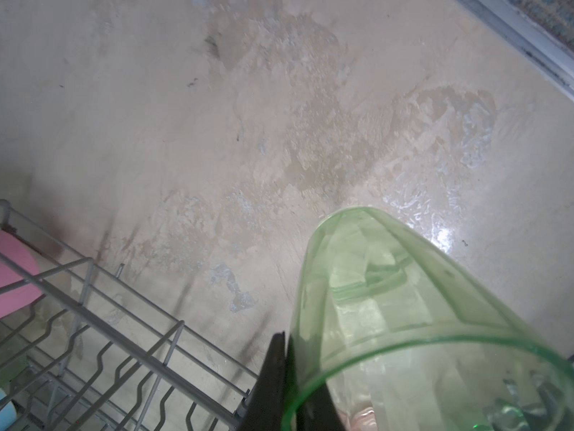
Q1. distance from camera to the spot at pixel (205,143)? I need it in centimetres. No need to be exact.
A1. About 25cm.

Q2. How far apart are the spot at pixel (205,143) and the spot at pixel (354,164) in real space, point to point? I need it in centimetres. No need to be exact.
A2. About 15cm.

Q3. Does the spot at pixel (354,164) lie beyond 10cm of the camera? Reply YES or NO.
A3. YES.

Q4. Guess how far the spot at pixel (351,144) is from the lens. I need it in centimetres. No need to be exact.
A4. About 22cm.

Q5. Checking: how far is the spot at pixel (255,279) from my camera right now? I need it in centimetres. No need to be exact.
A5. About 26cm.

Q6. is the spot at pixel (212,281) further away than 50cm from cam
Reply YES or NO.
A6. NO.

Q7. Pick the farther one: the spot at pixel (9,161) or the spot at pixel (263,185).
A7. The spot at pixel (9,161).

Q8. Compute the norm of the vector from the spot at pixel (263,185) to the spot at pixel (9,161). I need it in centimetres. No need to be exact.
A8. About 32cm.

